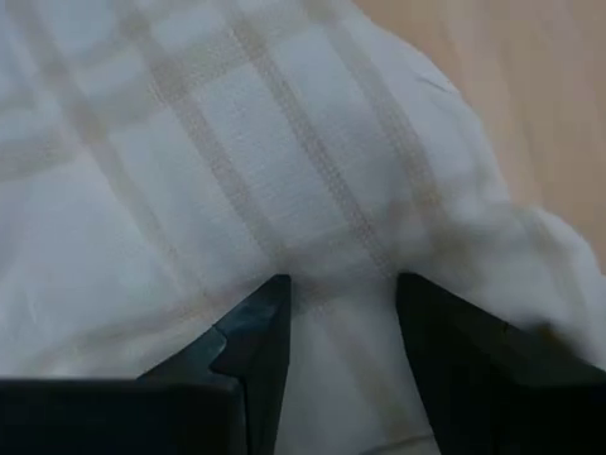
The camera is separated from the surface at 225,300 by 4.5 inches.
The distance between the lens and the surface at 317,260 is 4.4 inches.
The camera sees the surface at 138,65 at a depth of 4.4 inches.
